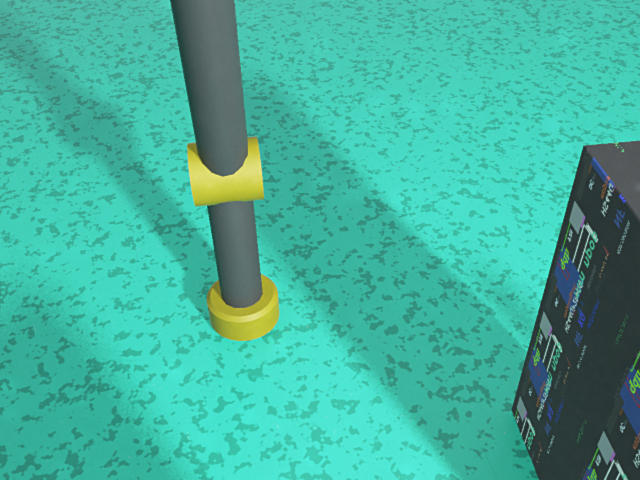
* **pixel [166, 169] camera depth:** 0.918 metres.
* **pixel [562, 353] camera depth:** 0.506 metres.
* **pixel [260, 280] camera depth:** 0.680 metres.
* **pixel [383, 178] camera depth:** 0.895 metres.
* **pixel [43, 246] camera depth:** 0.808 metres.
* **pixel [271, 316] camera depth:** 0.690 metres.
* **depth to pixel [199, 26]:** 0.452 metres.
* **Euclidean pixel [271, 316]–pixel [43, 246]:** 0.302 metres.
